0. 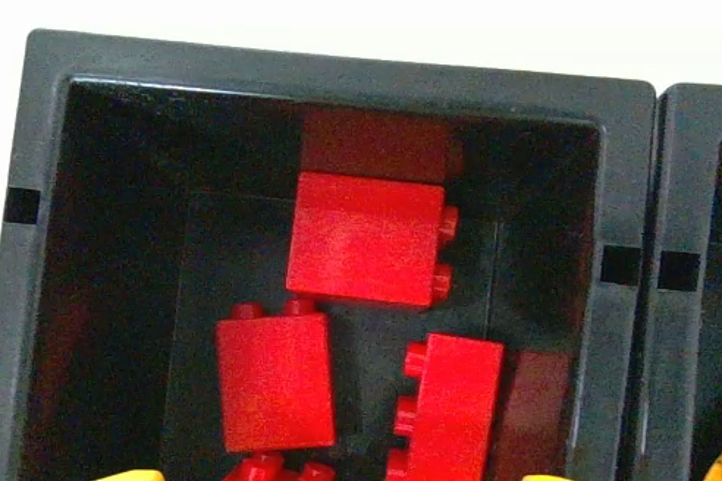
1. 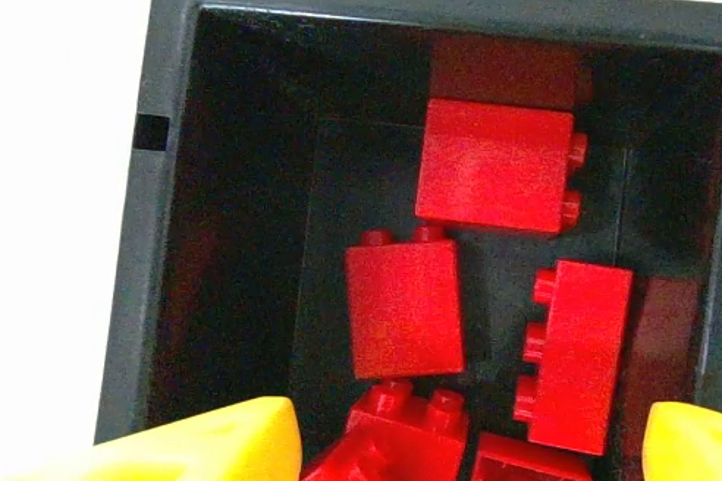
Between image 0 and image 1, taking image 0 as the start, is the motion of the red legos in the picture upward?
Yes.
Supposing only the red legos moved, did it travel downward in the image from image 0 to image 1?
No.
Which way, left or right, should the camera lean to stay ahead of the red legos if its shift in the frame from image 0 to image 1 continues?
Right.
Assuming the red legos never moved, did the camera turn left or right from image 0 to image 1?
Left.
